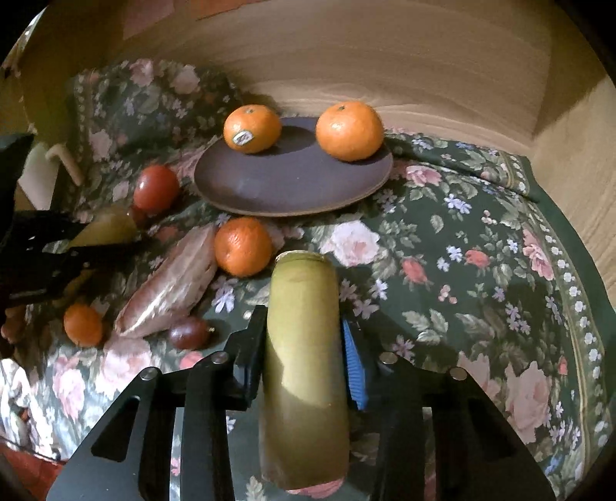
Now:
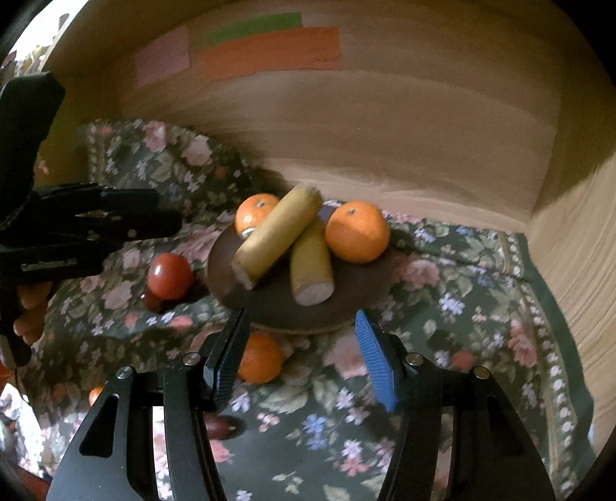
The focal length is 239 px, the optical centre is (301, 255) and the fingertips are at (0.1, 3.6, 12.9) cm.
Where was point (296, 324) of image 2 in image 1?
[286, 209]
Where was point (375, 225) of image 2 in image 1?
[368, 119]
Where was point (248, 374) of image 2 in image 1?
[233, 267]
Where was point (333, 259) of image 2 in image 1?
[326, 156]
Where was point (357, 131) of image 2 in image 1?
[346, 49]
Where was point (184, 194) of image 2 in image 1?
[173, 121]
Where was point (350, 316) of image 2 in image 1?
[347, 200]
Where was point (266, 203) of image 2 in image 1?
[256, 109]
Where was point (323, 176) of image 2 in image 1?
[314, 95]
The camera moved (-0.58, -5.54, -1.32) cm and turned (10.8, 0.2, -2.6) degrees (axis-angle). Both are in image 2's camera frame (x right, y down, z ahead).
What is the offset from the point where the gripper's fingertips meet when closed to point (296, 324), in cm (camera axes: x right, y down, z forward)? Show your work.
Match in image 1: (286, 209)
Lens distortion: small
Corrected for the turn = (286, 209) rotated by (-10.8, -0.2, 2.6) degrees = (286, 254)
Parallax in y = 254 − 324 = -70 px
Pixels from centre = 254 − 255 = -1 px
Depth = (focal length × move down − pixels from centre × move ahead) ÷ parallax = (239 × (-5.54) − (-1) × (-1.32)) ÷ (-70) = (-1324.06 − 1.32) ÷ (-70) = -1325.38 ÷ (-70) = 18.9 cm
Right of the camera = (x − centre x) × depth ÷ focal length = (296 − 301) × 18.9 ÷ 239 = -0.4 cm
Down from the camera = (y − centre y) × depth ÷ focal length = (324 − 255) × 18.9 ÷ 239 = 5.5 cm
From the fingertips = (right, down, depth) − fingertips = (-0.4, 5.5, 18.9) − (0.1, 3.6, 12.9) = (-0.5, 1.9, 6.0) cm
Between the fingers? no
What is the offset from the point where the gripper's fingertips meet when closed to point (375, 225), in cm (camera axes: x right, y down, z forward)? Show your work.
Match in image 1: (368, 119)
Lens distortion: too large to triangulate
Depth ≈ 21.5 cm
Right of the camera ≈ 6.9 cm
Down from the camera ≈ -2.8 cm
From the fingertips = (right, down, depth) − fingertips = (6.9, -2.8, 21.5) − (0.1, 3.6, 12.9) = (6.8, -6.4, 8.6) cm
Between the fingers? no
